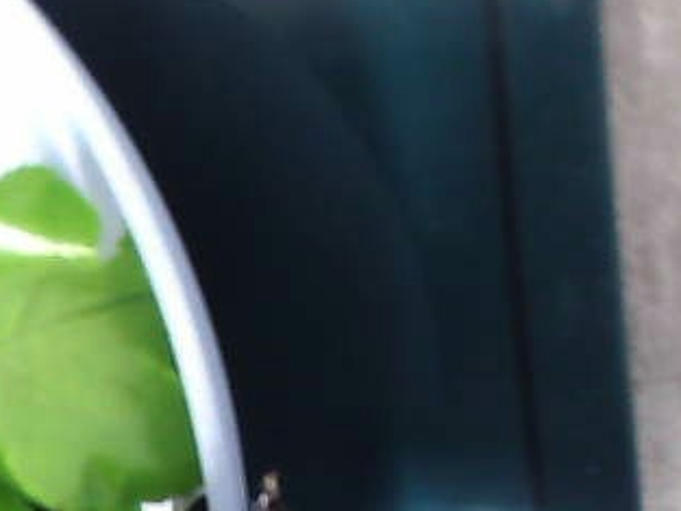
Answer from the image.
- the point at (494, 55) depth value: 136 mm
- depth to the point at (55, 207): 132 mm
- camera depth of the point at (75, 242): 129 mm
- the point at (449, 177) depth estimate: 138 mm
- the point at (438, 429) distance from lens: 139 mm
